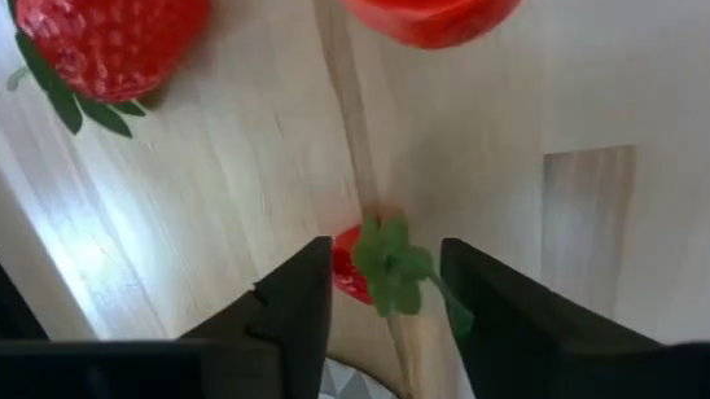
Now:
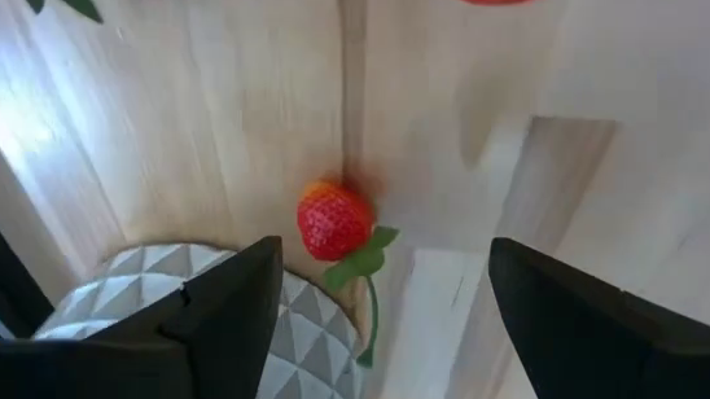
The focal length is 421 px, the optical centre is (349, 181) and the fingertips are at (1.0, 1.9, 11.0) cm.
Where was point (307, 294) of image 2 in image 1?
[357, 383]
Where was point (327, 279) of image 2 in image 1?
[378, 367]
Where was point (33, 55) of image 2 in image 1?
[82, 179]
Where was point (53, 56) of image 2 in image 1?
[98, 175]
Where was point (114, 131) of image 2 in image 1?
[152, 233]
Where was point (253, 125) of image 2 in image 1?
[275, 207]
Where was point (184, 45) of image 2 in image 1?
[206, 147]
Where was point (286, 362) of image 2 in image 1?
out of view
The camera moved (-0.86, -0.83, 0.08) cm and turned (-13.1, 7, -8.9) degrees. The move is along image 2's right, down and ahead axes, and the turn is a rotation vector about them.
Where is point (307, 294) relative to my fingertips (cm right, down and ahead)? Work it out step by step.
In image 1: (357, 383)
Lens distortion: small
With the camera's turn undone = (357, 383) rotated by (13.1, -7, 8.9) degrees = (285, 271)
Shift in y = 271 − 294 = -23 px
Pixels from centre = 271 − 181 = 90 px
Depth = (focal length × move down − pixels from centre × move ahead) ÷ shift = (421 × (-0.83) − 90 × 0.08) ÷ (-23) = (-349.43 − 7.2) ÷ (-23) = -356.63 ÷ (-23) = 15.5 cm
Right of the camera = (x − centre x) × depth ÷ focal length = (307 − 349) × 15.5 ÷ 421 = -1.5 cm
Down from the camera = (y − centre y) × depth ÷ focal length = (294 − 181) × 15.5 ÷ 421 = 4.2 cm
Offset = (right, down, depth) − fingertips = (-1.5, 4.2, 15.5) − (1.0, 1.9, 11.0) = (-2.5, 2.3, 4.5) cm
Is that point where the fingertips would close? no
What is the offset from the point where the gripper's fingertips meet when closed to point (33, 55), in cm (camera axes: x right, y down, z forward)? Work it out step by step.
In image 1: (82, 179)
Lens distortion: small
With the camera's turn undone = (82, 179) rotated by (13.1, -7, 8.9) degrees = (2, 24)
Shift in x = 2 − 33 = -31 px
Pixels from centre = 2 − 349 = -347 px
Depth = (focal length × move right − pixels from centre × move ahead) ÷ shift = (421 × (-0.86) − (-347) × 0.08) ÷ (-31) = (-362.06 − (-27.76)) ÷ (-31) = -334.3 ÷ (-31) = 10.8 cm
Right of the camera = (x − centre x) × depth ÷ focal length = (33 − 349) × 10.8 ÷ 421 = -8.1 cm
Down from the camera = (y − centre y) × depth ÷ focal length = (55 − 181) × 10.8 ÷ 421 = -3.2 cm
Offset = (right, down, depth) − fingertips = (-8.1, -3.2, 10.8) − (1.0, 1.9, 11.0) = (-9.1, -5.1, -0.2) cm
Is that point where the fingertips would close? no
